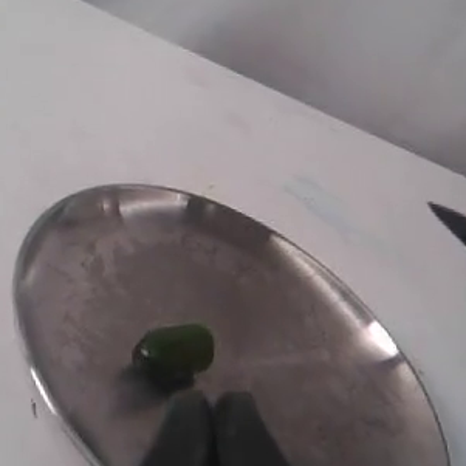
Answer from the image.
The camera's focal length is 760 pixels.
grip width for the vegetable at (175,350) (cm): 3.0
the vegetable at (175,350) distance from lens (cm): 35.5
